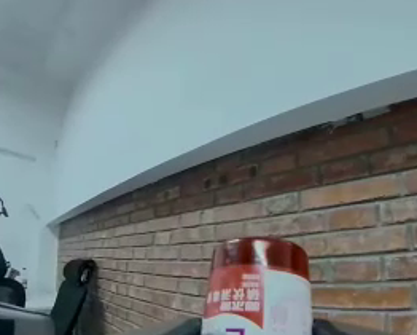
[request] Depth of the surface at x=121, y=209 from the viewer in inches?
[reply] about 51.8 in
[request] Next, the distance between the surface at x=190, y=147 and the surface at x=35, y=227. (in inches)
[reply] about 102.2 in
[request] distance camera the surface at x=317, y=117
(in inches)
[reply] about 20.3 in
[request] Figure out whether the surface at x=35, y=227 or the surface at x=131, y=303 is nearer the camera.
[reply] the surface at x=131, y=303
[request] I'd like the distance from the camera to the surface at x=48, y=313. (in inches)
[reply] about 56.5 in
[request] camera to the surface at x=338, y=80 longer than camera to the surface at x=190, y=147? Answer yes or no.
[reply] no
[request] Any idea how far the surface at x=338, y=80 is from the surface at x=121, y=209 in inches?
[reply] about 48.0 in
